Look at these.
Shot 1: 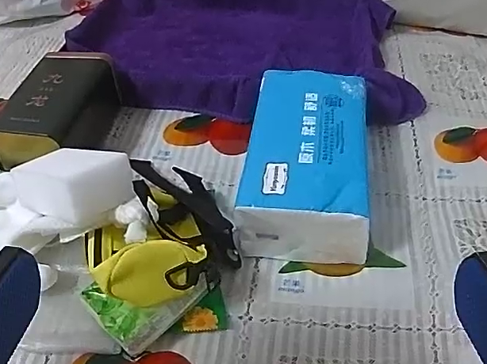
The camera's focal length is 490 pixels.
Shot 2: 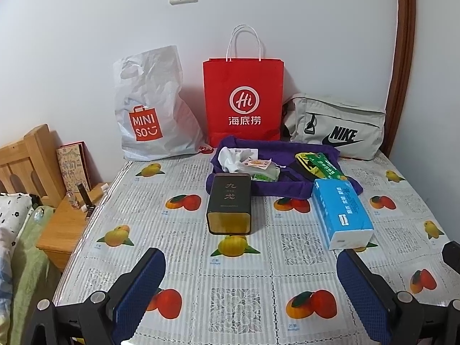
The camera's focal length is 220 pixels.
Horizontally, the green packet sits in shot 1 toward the left.
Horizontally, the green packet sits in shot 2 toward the right.
